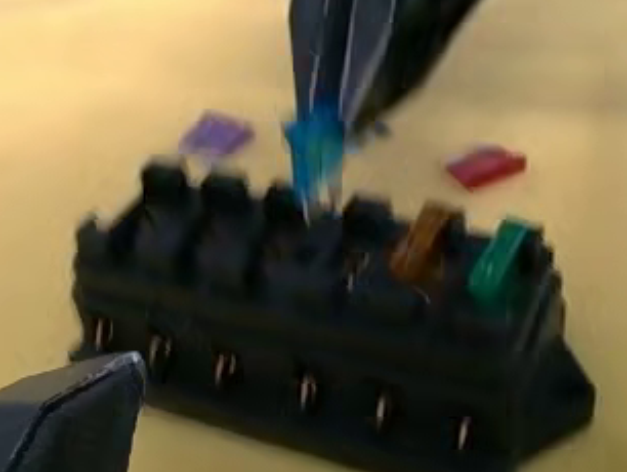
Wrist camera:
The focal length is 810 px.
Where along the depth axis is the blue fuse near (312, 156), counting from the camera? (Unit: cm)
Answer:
Estimated at 14.5 cm.
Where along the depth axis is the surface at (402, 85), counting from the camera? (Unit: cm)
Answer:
Estimated at 14.6 cm.
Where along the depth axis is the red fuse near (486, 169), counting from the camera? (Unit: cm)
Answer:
Estimated at 23.0 cm.
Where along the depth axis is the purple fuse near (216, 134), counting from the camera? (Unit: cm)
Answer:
Estimated at 26.1 cm.
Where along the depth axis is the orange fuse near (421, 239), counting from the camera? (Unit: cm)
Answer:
Estimated at 14.9 cm.
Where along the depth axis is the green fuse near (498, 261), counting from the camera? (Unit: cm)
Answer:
Estimated at 14.2 cm.
